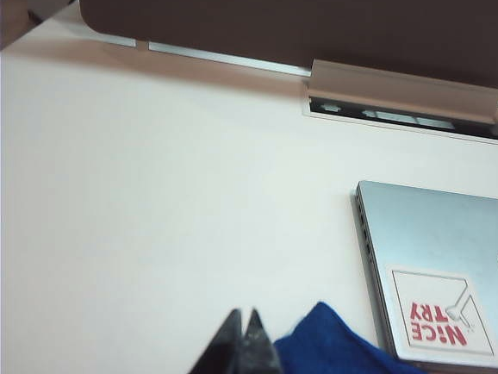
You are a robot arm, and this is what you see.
To back off from the laptop @ (460, 262), should the gripper head left or right in the camera's view?
A: left
B: right
-> A
If the robot clears objects from right to left in the image, which does it pick first, the blue rag @ (322, 345) or the laptop @ (460, 262)?
A: the blue rag
B: the laptop
-> B
